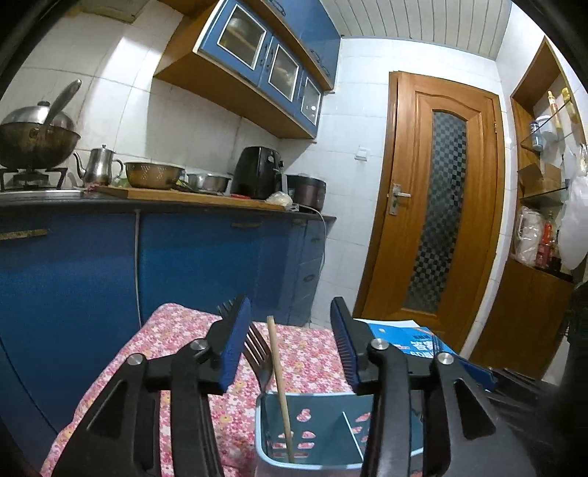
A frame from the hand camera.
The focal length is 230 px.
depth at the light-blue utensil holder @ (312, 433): 5.3 in
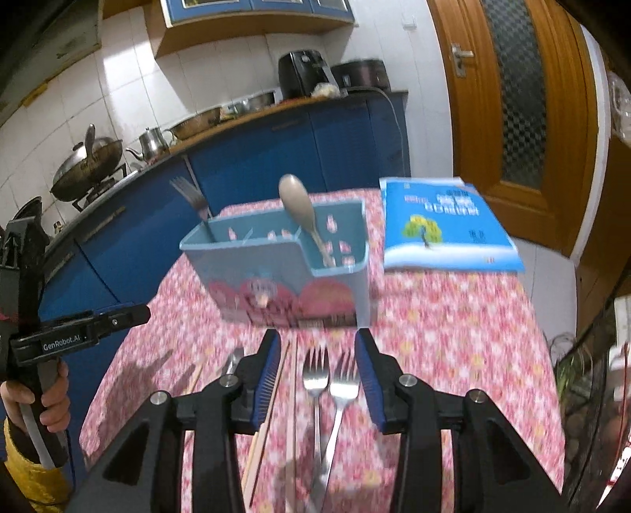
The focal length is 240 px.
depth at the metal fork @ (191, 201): 9.8 in
